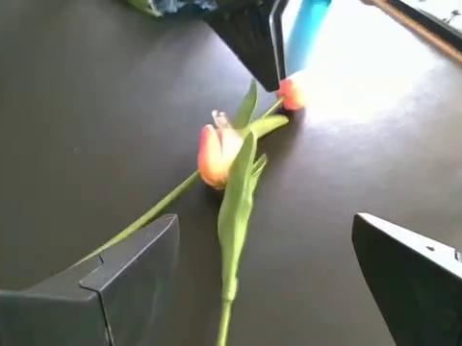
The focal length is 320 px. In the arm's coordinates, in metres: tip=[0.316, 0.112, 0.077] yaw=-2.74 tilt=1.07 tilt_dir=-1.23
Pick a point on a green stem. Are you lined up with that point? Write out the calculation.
Green stem: pixel (225, 320)
Where the gripper would land if it went straight down: (238, 315)
Gap right in the picture ≈ -0.008 m
Gap up in the picture ≈ -0.004 m
Picture right, in the arm's axes = (cos(yaw), sin(yaw)) = (cos(-2.74), sin(-2.74)) = (-0.920, -0.391)
Picture up, in the arm's axes = (-sin(yaw), cos(yaw)) = (0.391, -0.920)
Move = gap right × picture right + gap up × picture up = -0.008 × (-0.920, -0.391) + (-0.004) × (0.391, -0.920) = (0.006, 0.007) m
Target = tip + move = (0.316, 0.112) + (0.006, 0.007) = (0.322, 0.119) m
Length of the move = √(0.006² + 0.007²) = 0.009 m
Lined up (within 0.02 m)? 0.009 < 0.02, so yes
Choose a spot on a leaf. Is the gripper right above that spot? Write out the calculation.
Leaf: pixel (240, 121)
Where the gripper would land if it went straight down: (238, 315)
Gap right in the picture ≈ -0.003 m
Gap up in the picture ≈ 0.157 m
Picture right, in the arm's axes = (cos(yaw), sin(yaw)) = (cos(-2.74), sin(-2.74)) = (-0.920, -0.391)
Picture up, in the arm's axes = (-sin(yaw), cos(yaw)) = (0.391, -0.920)
Move = gap right × picture right + gap up × picture up = -0.003 × (-0.920, -0.391) + 0.157 × (0.391, -0.920) = (0.064, -0.143) m
Target = tip + move = (0.316, 0.112) + (0.064, -0.143) = (0.380, -0.031) m
Length of the move = √(0.064² + (-0.143)²) = 0.157 m
Lined up (within 0.02 m)? 0.157 ≥ 0.02, so no
